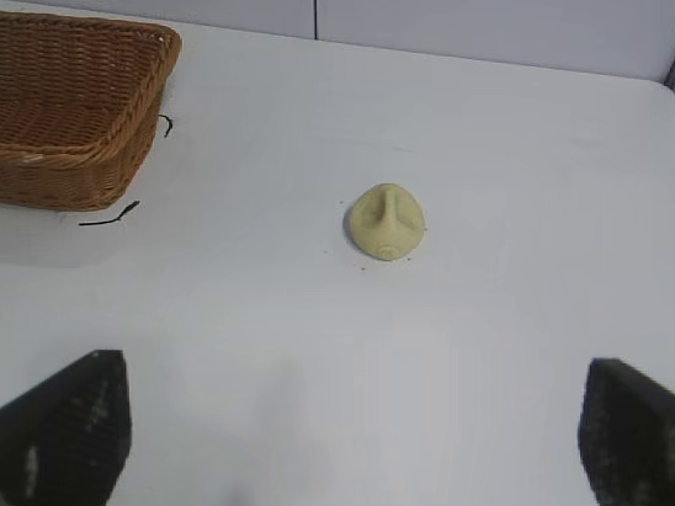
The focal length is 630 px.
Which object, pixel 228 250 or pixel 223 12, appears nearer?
pixel 228 250

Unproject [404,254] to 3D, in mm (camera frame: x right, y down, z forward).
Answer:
(52, 1, 485)

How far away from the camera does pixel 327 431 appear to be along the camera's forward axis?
0.387 meters

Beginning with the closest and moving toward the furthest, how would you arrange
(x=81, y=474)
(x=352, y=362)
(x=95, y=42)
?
(x=81, y=474) → (x=352, y=362) → (x=95, y=42)

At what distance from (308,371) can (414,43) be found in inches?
17.40

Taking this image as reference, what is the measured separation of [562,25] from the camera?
0.662 metres

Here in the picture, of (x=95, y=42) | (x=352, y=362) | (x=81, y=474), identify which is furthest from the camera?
(x=95, y=42)

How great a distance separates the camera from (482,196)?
542mm

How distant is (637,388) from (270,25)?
0.695 meters

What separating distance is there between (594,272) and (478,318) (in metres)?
0.107

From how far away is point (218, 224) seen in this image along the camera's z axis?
0.509m

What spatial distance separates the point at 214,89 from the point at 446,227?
0.293 metres

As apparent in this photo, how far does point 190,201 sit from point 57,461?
44.6cm

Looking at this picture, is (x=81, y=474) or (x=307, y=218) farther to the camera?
(x=307, y=218)

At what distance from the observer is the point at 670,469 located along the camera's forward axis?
0.304 ft

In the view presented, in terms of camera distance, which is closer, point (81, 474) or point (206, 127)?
point (81, 474)

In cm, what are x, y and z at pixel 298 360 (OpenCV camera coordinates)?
(-2.6, 7.1, 42.1)

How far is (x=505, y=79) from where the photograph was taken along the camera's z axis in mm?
681

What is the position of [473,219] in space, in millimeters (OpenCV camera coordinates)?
(113, -28, 521)

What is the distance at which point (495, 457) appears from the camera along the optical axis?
37.8cm

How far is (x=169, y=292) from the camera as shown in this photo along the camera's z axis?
0.459 m

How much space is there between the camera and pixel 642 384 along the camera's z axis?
10.6 cm

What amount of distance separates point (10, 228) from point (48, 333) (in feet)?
0.381
